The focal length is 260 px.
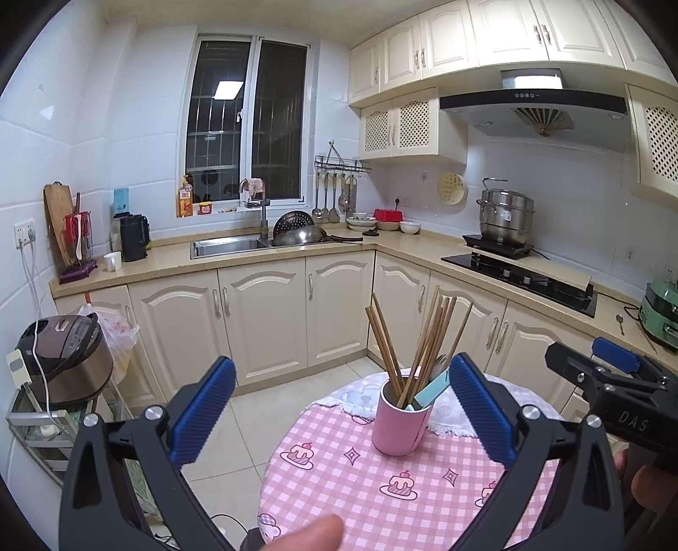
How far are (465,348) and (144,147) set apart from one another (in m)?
2.017

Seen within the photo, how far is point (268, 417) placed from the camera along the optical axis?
1182mm

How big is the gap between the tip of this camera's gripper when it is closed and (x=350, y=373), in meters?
1.531

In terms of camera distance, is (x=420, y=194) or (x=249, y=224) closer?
(x=249, y=224)

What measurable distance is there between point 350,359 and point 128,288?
1353mm

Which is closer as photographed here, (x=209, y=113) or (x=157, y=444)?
(x=157, y=444)

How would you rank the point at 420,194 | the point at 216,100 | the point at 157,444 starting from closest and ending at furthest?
the point at 157,444
the point at 216,100
the point at 420,194

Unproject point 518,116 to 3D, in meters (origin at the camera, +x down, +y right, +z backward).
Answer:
(-0.797, 0.841, -0.835)

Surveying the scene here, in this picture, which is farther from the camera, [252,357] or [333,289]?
[333,289]

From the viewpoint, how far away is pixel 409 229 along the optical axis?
1838 mm

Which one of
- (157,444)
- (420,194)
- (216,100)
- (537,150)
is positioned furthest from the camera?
(420,194)

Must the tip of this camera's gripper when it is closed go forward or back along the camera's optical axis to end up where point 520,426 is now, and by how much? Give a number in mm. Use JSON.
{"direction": "back", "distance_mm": 70}

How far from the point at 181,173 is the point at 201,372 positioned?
3.890 feet

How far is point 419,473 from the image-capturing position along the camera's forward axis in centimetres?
30.3

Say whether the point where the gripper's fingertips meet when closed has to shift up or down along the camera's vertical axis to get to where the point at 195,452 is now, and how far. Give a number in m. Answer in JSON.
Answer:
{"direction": "down", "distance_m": 0.024}

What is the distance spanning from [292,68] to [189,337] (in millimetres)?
1895

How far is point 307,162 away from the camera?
1722 millimetres

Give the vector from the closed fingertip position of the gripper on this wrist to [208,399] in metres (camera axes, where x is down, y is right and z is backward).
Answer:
(0.009, -0.050, 0.048)

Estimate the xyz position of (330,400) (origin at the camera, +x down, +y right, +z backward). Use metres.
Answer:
(0.220, -0.021, -0.457)

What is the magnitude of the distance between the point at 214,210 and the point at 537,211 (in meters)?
1.943

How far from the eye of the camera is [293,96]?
150.9cm

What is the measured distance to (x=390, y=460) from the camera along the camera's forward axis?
1.083 ft

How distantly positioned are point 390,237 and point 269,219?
81.0 cm

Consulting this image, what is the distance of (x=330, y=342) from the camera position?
4.985 ft

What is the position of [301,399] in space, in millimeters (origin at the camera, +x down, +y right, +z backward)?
(636, -223, -1331)

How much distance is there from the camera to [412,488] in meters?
0.278

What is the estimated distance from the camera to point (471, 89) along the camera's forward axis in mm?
1008
